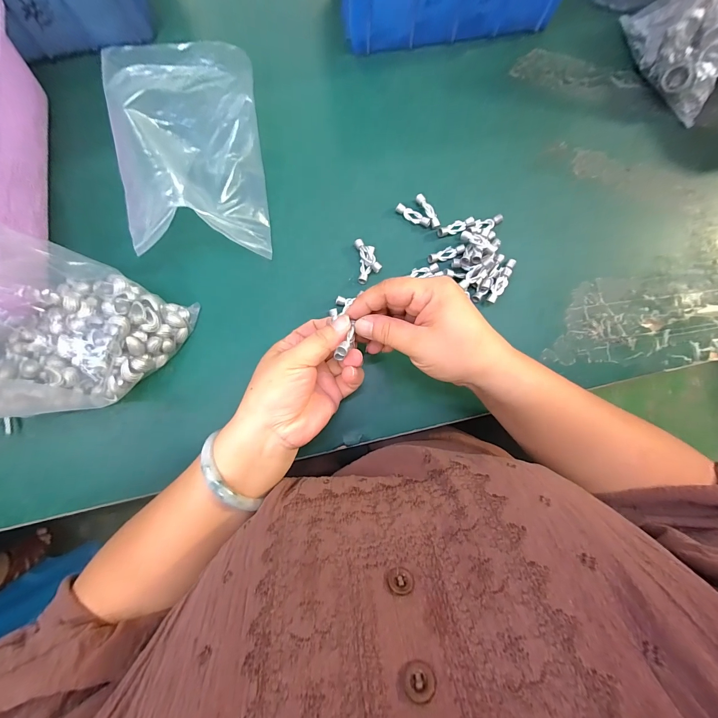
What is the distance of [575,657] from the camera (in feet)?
0.41

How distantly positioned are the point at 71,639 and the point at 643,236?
0.55 meters

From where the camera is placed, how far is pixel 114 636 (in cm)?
18.4

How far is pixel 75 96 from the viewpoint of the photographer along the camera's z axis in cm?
33.6

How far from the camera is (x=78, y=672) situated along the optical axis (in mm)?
169

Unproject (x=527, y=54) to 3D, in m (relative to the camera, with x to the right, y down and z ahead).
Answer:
(0.185, -0.333, 0.346)

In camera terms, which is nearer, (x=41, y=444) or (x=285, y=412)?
(x=285, y=412)

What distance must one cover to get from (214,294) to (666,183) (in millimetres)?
477

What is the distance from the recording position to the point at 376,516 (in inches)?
7.36

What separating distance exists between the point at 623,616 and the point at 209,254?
1.258 ft

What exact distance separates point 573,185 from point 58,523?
1315mm

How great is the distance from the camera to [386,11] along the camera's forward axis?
30.5 cm

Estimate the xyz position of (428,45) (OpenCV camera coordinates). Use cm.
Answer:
(7.7, -34.5, 34.8)

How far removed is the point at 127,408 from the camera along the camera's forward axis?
0.979 feet

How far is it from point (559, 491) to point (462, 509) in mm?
62

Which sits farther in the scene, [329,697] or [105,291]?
[105,291]

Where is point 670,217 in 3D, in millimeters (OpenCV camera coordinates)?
(318, -145, 323)

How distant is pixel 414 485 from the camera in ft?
0.68

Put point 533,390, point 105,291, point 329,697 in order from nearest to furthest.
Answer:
point 329,697
point 533,390
point 105,291

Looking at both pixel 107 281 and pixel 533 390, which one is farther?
pixel 107 281

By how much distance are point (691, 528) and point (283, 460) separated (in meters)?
0.27

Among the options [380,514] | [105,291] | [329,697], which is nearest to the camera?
[329,697]

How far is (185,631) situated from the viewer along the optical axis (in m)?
0.16
